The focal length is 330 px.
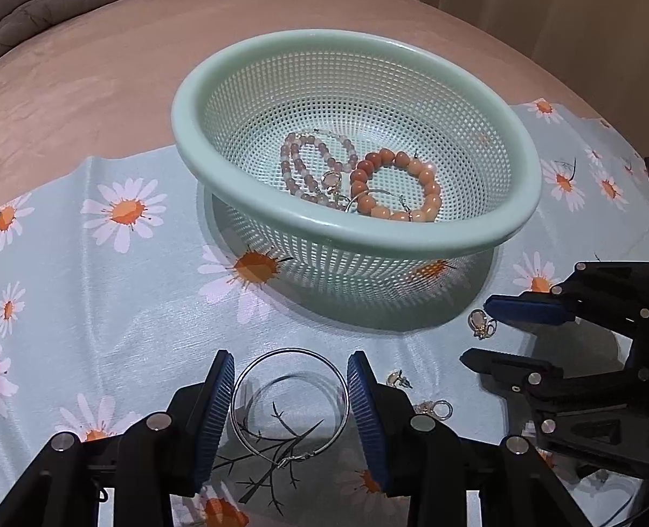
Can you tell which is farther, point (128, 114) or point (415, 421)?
point (128, 114)

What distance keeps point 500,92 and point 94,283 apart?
48.0 cm

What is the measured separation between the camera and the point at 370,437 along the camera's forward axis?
8.5 centimetres

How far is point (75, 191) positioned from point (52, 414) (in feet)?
0.50

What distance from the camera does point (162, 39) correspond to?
14.42 inches

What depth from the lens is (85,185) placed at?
7.22 inches

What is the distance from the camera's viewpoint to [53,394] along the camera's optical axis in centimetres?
12.5

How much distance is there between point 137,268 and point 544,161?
1.200 ft

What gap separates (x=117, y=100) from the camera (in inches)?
10.38

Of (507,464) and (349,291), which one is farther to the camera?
(349,291)

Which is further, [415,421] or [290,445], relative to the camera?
[290,445]

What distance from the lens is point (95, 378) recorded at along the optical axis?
0.442 ft

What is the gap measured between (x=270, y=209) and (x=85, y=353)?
0.429 ft

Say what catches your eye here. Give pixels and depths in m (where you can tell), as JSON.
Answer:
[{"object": "basket", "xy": [235, 172], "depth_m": 0.118}, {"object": "thin silver hoop earring", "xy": [289, 405]}, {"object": "daisy-print cloth", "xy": [73, 261], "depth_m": 0.163}, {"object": "bed", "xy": [47, 104], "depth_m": 0.269}]

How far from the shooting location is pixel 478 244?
11.6 centimetres

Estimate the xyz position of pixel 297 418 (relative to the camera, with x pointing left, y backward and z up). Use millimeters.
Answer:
(11, -144, -73)

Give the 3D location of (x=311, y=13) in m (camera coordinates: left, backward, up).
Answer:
(0.009, -0.445, 0.422)

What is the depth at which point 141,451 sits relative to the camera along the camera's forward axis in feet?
0.19
